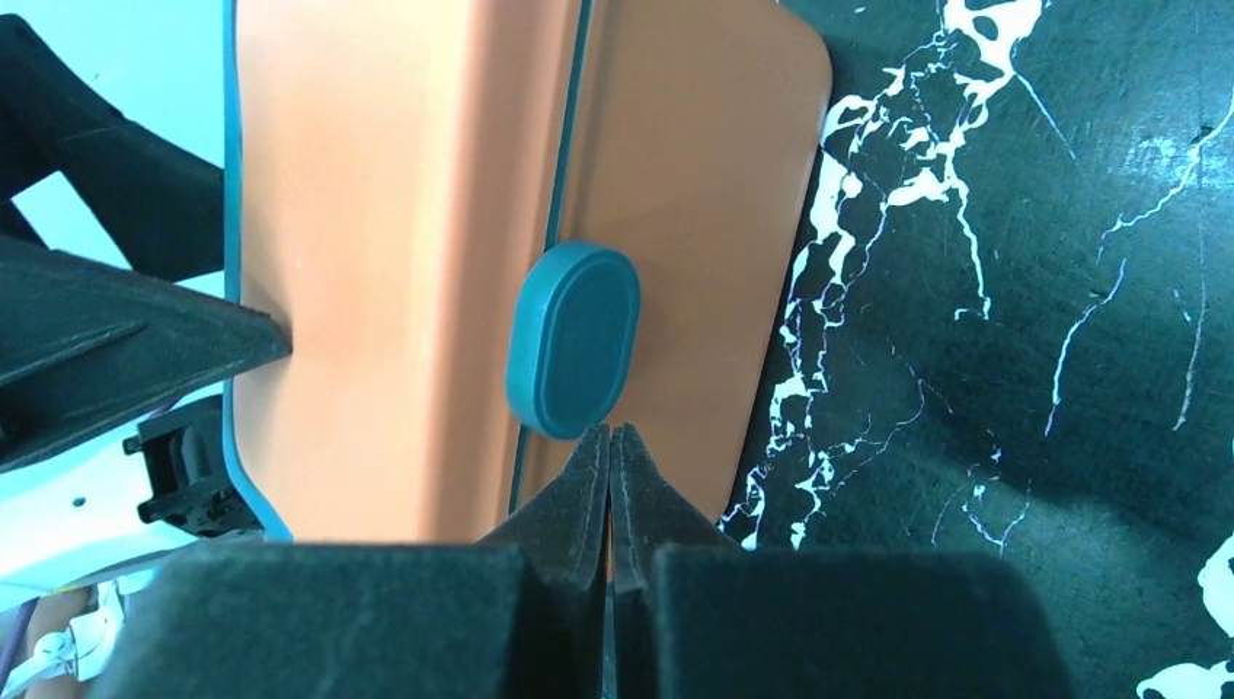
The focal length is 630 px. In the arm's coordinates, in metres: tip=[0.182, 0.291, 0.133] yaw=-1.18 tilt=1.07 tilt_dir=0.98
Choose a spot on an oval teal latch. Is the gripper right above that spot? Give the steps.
Oval teal latch: pixel (571, 340)
Where the gripper would land: (839, 392)
Offset right in the image ≈ -0.007 m
Offset up in the image ≈ 0.022 m
Image right, in the arm's axes = (cos(yaw), sin(yaw)) = (cos(-1.18), sin(-1.18)) = (0.381, -0.925)
Image up, in the arm's axes = (-sin(yaw), cos(yaw)) = (0.925, 0.381)
Move = offset right * image right + offset up * image up = -0.007 * (0.381, -0.925) + 0.022 * (0.925, 0.381) = (0.018, 0.015) m
Goal = tip + move = (0.182, 0.291) + (0.018, 0.015) = (0.200, 0.306) m
Distance to move = sqrt(0.018^2 + 0.015^2) = 0.023 m
Lined up (within 0.02 m)? 0.023 >= 0.02, so no
